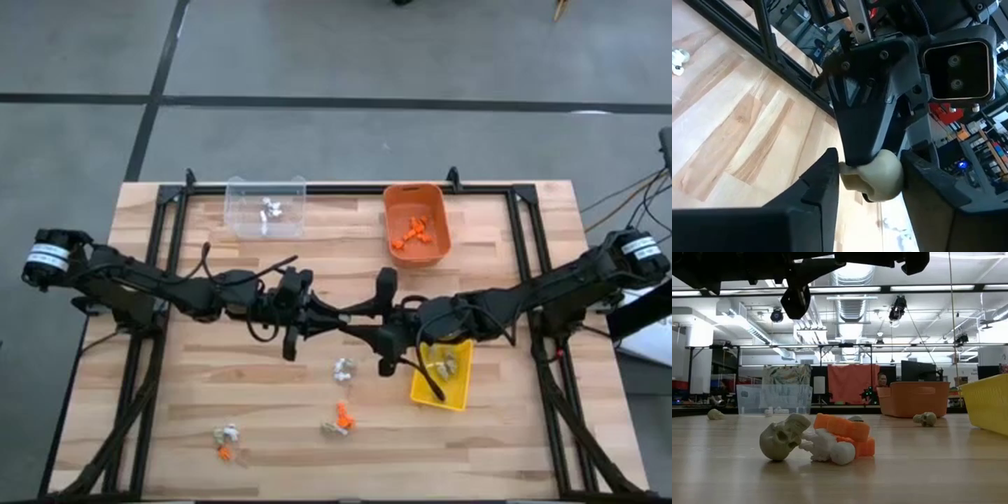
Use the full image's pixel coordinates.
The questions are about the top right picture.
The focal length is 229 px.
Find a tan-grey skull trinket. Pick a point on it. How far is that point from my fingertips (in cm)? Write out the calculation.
Where the fingertips would meet: at (876, 163), depth ~ 10.9 cm
Tan-grey skull trinket: at (874, 174), depth ~ 9.6 cm
Ahead = object depth - fingertip depth = 9.6 - 10.9 = -1.3 cm
Right of the fingertips ~ -0.2 cm
Down from the fingertips ~ 0.3 cm
Distance = sqrt(ahead**2 + right**2 + down**2) = sqrt((-1.3)**2 + (-0.2)**2 + 0.3**2) = 1.3 cm
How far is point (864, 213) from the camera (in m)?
0.461
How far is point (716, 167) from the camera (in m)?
0.302
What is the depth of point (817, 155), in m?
0.461
